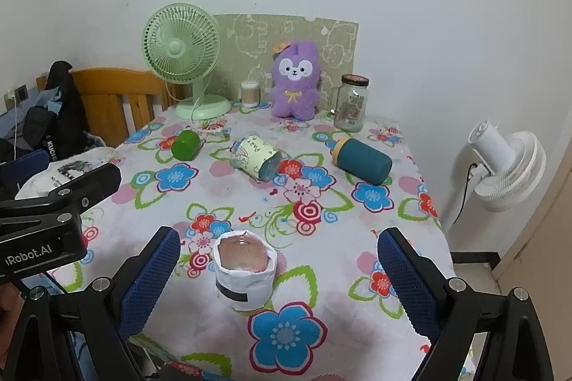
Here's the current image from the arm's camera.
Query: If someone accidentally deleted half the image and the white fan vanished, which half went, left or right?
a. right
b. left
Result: a.
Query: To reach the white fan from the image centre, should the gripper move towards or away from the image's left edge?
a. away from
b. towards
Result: a.
